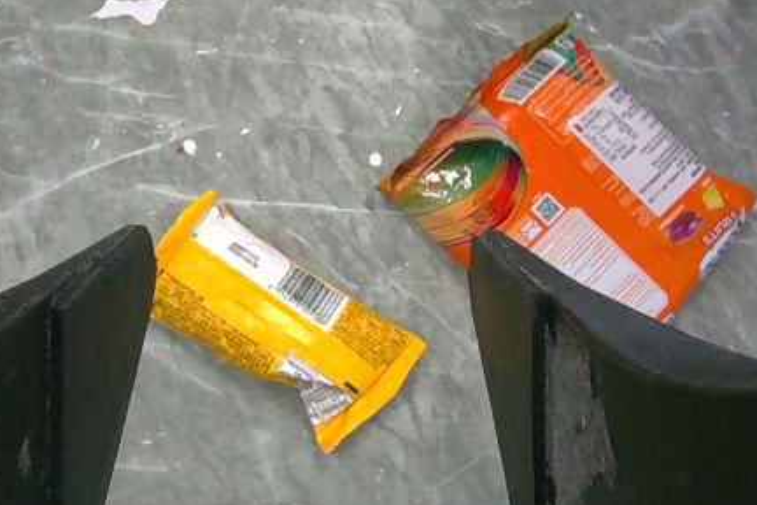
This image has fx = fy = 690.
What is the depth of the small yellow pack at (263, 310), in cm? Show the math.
Real size: about 12.6 cm
Edge pixels: (167, 235), (384, 404)
Apparent size = sqrt((384 - 167)^2 + (404 - 235)^2) = 275 px
Depth = focal length * real size / apparent size = 690 * 12.6 / 275 = 31.6 cm
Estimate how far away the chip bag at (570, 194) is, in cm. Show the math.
Real size: about 13.7 cm
Edge pixels: (469, 100), (683, 299)
Apparent size = sqrt((683 - 469)^2 + (299 - 100)^2) = 292 px
Depth = focal length * real size / apparent size = 690 * 13.7 / 292 = 32.4 cm
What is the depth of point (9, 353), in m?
0.08
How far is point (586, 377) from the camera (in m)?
0.09
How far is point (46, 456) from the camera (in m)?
0.09
